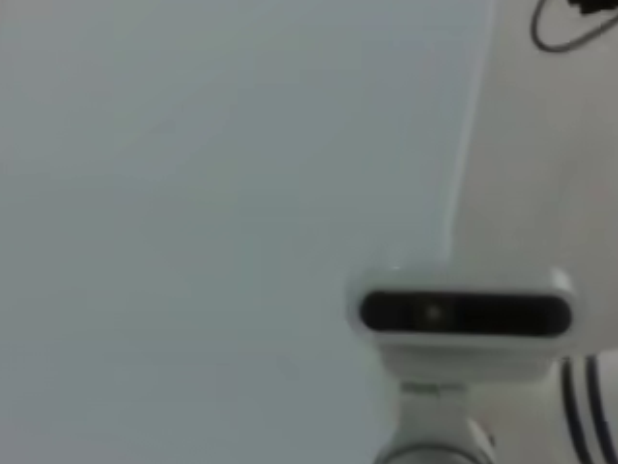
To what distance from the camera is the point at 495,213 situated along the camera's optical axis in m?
1.703

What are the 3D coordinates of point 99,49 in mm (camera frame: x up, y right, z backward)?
(133, -152, -853)

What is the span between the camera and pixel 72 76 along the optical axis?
85.3cm

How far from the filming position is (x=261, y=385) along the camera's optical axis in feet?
2.768

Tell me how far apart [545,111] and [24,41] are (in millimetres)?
1003

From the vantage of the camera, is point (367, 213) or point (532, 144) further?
point (532, 144)

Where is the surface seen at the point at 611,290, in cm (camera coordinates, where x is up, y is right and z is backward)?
(-8.5, 42.6, -171.1)

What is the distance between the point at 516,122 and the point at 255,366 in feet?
3.123

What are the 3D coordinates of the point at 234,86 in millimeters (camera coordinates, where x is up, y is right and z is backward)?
(105, -54, -850)

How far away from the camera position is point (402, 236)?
846 mm

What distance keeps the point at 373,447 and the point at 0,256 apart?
0.304 metres

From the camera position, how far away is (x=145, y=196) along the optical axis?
85.0 centimetres

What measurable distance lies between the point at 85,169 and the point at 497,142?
0.956 meters

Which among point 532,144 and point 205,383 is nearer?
point 205,383

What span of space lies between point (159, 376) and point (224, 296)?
0.075m

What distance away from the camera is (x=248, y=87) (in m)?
0.849

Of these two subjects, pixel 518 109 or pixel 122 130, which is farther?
pixel 518 109

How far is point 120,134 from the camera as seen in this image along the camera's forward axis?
85.1 centimetres

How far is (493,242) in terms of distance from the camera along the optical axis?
67.27 inches

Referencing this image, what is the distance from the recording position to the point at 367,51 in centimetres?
84.9

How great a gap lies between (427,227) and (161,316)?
0.202 meters
